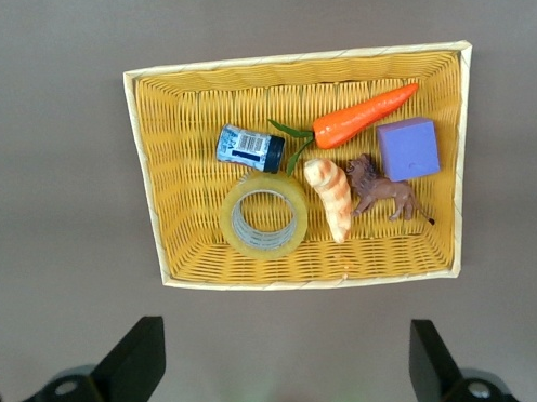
- Hey, quick one: is the yellow basket at [180, 104] or the purple cube at [406, 142] closer to the gripper's fingertips?
- the purple cube
- Where is the tape relative to the purple cube at [406, 142] in the image, left or right?
- left
- Relative to the yellow basket at [180, 104], is the tape up or down in the image?
- down
